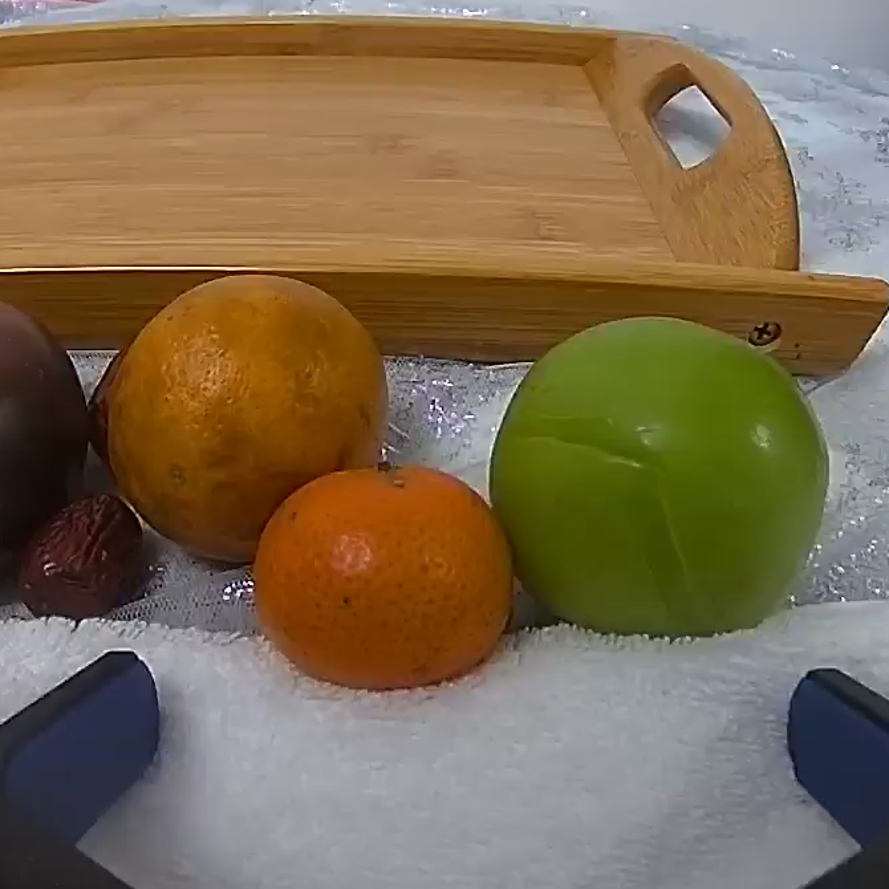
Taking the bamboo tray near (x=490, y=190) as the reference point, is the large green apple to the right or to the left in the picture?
Right.

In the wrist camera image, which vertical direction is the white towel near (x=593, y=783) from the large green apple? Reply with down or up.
Down.

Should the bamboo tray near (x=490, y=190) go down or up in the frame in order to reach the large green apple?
Down.

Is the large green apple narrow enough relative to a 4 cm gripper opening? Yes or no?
No.

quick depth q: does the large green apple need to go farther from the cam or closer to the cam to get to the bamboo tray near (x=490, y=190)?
Farther.

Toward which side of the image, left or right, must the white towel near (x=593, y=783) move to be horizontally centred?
Left.

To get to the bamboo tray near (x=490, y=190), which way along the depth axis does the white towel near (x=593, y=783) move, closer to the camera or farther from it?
Farther.

